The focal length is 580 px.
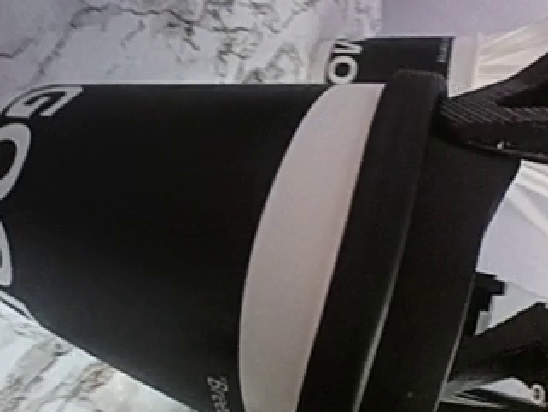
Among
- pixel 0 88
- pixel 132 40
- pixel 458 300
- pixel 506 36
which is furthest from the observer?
pixel 506 36

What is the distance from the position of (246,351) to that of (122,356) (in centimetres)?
3.3

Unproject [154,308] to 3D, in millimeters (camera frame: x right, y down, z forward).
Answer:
(-20, 18, 98)

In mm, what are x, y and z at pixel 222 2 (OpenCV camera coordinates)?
(-22, -92, 250)

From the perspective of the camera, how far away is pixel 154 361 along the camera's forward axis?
0.10 metres

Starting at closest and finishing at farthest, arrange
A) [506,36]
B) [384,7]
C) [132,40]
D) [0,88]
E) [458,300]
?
[458,300], [0,88], [132,40], [506,36], [384,7]

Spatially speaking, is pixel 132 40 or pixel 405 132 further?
pixel 132 40

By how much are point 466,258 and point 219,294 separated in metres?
0.04

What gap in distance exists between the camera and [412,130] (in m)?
0.09

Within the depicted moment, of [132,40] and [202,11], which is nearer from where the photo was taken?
[132,40]

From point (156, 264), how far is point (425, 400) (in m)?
0.05

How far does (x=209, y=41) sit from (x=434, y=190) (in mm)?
180

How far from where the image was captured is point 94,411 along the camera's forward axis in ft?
0.71

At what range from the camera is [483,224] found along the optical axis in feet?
0.29

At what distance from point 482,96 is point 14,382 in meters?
0.16

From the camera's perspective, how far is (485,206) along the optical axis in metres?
0.09

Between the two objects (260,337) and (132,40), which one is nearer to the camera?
(260,337)

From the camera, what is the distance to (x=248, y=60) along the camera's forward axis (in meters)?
0.29

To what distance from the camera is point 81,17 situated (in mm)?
168

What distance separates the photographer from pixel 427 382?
0.09 m

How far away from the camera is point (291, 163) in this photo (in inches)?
3.63

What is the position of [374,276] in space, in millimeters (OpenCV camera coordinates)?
(14, 10, 82)
